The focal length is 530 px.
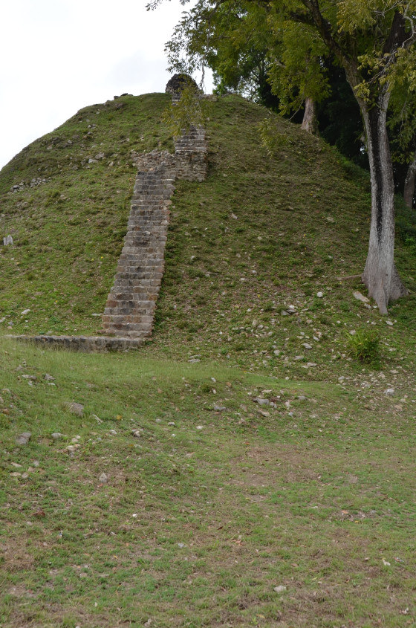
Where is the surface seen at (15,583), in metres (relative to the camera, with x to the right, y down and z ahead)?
(-1.26, 1.76, 3.51)

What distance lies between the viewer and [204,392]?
799cm

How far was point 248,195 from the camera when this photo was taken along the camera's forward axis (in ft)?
50.0

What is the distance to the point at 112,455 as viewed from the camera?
17.8 ft

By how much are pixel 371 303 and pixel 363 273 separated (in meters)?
0.91

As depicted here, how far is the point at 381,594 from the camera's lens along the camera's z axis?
3.66 m

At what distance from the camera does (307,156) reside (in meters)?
18.2

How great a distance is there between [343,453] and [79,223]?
10087 mm

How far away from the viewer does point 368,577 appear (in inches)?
153

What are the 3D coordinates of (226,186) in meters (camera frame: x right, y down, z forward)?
(0.56, -3.73, 15.42)

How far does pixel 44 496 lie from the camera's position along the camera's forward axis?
449cm

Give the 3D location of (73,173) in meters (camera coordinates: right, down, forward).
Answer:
(-4.33, -4.52, 16.83)

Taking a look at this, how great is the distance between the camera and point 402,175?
22.2 m

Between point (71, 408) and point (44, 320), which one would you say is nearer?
point (71, 408)

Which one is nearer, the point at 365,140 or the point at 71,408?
the point at 71,408

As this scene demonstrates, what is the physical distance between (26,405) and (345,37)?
34.3 ft

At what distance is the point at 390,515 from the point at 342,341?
219 inches

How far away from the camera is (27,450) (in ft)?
16.7

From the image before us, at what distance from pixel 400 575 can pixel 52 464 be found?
3.09 m

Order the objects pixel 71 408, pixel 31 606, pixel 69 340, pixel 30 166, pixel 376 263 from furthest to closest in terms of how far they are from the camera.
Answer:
1. pixel 30 166
2. pixel 376 263
3. pixel 69 340
4. pixel 71 408
5. pixel 31 606

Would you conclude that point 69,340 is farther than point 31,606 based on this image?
Yes

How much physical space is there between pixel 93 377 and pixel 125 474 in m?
2.66

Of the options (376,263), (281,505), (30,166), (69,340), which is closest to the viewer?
(281,505)
